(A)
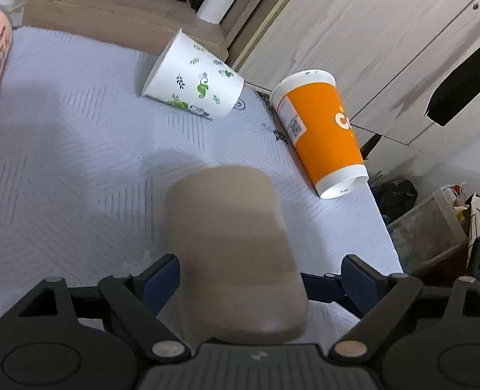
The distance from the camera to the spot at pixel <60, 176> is 19.6 centimeters.
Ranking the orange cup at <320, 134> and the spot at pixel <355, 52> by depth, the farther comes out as the spot at pixel <355, 52>.
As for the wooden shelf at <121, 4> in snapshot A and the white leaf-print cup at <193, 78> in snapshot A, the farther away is the wooden shelf.
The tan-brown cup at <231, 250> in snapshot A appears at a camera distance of 14.4 centimeters.
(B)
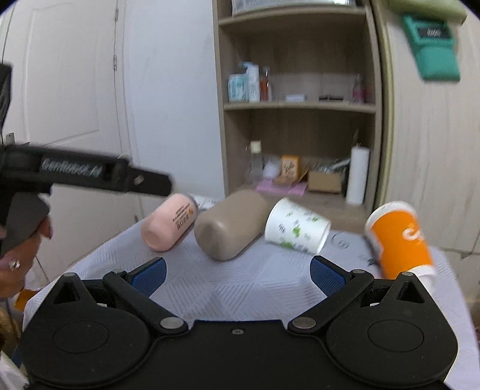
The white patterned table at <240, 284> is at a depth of 26.8 centimeters.
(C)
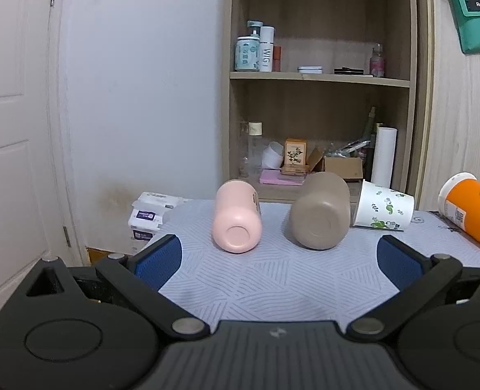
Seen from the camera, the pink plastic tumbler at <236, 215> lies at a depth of 35.0 centimeters.
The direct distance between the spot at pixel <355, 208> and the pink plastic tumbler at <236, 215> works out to 18.4 centimeters.
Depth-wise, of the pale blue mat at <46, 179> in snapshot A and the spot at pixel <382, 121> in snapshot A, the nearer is the pale blue mat at <46, 179> in snapshot A.
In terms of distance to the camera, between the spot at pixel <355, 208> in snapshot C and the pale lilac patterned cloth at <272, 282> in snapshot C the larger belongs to the spot at pixel <355, 208> in snapshot C.
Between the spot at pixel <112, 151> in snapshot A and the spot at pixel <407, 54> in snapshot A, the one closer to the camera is the spot at pixel <112, 151> in snapshot A.
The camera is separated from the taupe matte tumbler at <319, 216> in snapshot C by 35.0 centimeters.
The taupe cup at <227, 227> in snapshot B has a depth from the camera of 28.3 centimeters.
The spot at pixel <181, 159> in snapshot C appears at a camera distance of 120.7 centimeters.
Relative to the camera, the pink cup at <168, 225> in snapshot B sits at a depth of 32.5 centimeters.
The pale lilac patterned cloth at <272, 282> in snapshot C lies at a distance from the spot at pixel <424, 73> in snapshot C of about 62.8 centimeters.
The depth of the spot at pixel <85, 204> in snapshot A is 19.7 centimeters.
